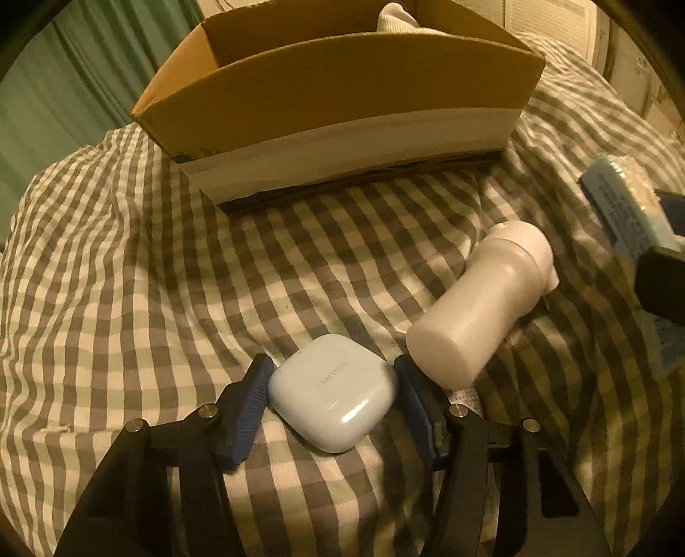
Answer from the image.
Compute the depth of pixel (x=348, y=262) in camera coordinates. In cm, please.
14.6 cm from the camera.
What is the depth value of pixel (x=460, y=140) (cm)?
Roughly 13.1 cm from the viewpoint.
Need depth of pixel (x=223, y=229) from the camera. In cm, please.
Its depth is about 17.0 cm.
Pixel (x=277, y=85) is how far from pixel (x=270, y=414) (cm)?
They're about 14.1 cm apart.
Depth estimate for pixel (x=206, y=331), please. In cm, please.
I'd say 13.1 cm.
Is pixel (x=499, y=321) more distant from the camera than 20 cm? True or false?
false
